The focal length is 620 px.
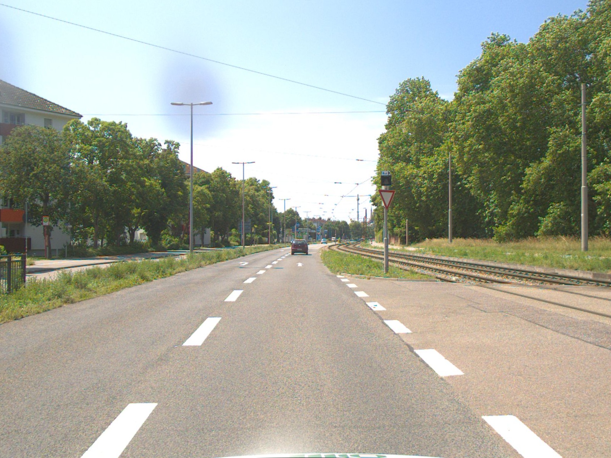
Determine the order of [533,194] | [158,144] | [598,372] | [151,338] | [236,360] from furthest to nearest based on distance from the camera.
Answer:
1. [158,144]
2. [533,194]
3. [151,338]
4. [236,360]
5. [598,372]

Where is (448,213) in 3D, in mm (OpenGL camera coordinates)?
(17937, 1918, -77630)

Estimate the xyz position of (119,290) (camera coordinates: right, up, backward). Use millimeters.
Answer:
(-5465, -1725, -18114)

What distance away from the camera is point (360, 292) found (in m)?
17.2

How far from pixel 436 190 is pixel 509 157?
51.7ft

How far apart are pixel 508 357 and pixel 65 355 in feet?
18.3

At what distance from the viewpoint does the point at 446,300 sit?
13790mm

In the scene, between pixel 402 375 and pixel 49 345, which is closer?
pixel 402 375

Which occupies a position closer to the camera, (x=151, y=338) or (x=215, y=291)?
(x=151, y=338)

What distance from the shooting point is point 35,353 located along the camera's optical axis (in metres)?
8.24

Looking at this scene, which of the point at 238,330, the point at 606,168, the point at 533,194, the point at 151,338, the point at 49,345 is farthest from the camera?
the point at 533,194

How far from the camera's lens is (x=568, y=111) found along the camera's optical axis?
5579 centimetres

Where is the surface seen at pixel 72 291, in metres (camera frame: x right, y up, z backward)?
(-5.97, -1.53, -15.83)

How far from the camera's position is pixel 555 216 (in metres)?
54.7

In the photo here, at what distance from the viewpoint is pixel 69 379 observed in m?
6.63

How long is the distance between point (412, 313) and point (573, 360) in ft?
16.7

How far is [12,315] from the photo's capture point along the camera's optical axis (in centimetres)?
1145

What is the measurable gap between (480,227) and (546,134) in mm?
21255

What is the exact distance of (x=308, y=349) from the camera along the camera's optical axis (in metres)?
8.36

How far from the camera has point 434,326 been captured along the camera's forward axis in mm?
10266

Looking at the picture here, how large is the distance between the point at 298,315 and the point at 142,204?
55.2 metres

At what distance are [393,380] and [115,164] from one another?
60.2 metres

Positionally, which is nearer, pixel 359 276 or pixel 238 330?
pixel 238 330
